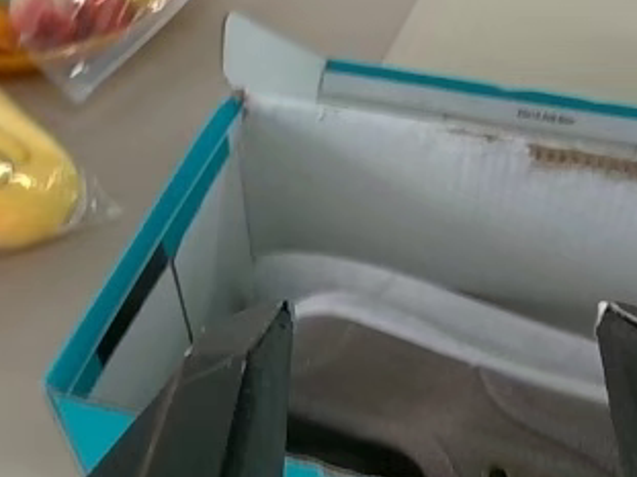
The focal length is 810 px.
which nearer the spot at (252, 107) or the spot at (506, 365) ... The spot at (506, 365).
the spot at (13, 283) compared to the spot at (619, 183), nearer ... The spot at (619, 183).
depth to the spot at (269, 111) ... 0.254 m.
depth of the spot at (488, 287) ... 0.269 m.
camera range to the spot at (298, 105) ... 0.251 m.
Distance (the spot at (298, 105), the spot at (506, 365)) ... 0.102 m.
